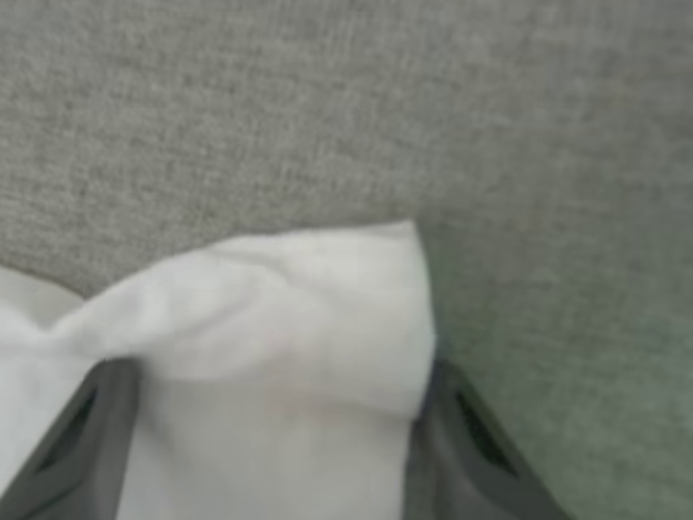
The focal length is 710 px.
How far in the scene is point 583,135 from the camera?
10.4 centimetres

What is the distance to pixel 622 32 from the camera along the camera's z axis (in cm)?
10.5

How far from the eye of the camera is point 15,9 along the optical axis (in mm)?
112

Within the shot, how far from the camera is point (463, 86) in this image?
0.11 metres

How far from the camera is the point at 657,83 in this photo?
10.4 centimetres

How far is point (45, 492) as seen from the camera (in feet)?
0.25

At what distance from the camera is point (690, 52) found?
104mm

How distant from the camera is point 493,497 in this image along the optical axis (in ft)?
0.26
